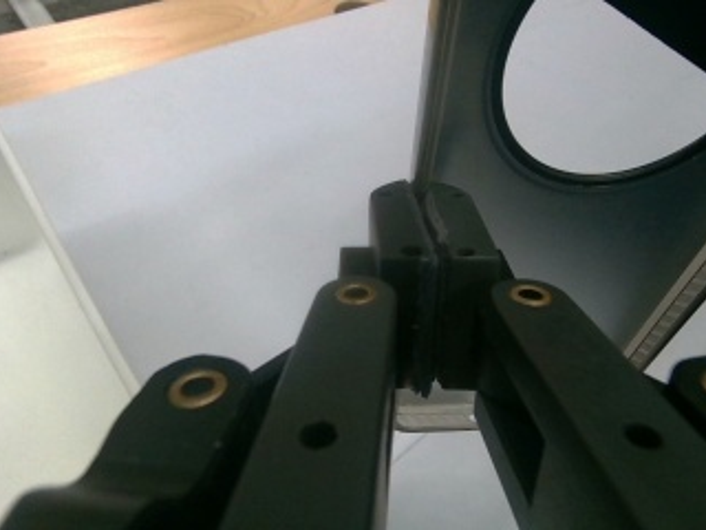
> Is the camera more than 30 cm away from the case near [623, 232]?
No
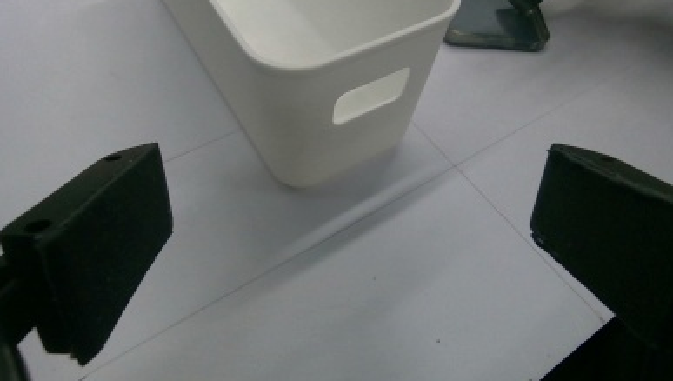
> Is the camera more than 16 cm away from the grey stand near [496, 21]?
Yes
